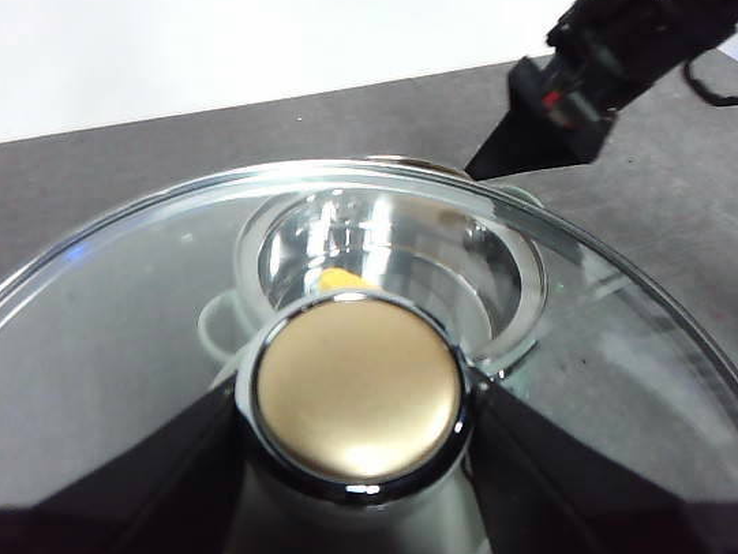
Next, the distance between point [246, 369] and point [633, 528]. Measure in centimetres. 6.8 cm
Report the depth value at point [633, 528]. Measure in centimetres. 6.6 cm
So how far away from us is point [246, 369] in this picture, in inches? 4.4 in
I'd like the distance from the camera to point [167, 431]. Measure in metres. 0.101 m
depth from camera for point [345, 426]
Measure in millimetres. 102 mm
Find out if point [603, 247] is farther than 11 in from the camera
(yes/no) no
